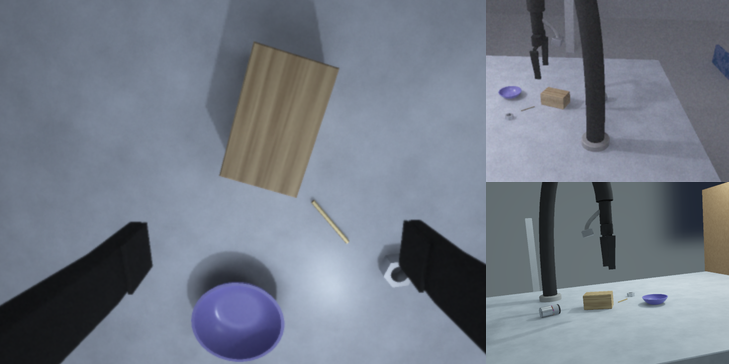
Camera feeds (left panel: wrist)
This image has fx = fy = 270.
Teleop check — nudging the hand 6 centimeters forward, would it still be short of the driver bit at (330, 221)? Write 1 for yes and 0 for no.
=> 1
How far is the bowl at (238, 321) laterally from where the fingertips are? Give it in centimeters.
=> About 3.8 centimeters to the left, I think.
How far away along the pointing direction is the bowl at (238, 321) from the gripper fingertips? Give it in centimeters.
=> About 12.7 centimeters.
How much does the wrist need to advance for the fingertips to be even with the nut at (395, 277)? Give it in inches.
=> 4.9 inches.
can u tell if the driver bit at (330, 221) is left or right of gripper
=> That's right.
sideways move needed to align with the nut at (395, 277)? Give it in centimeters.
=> 11.6 centimeters to the right.
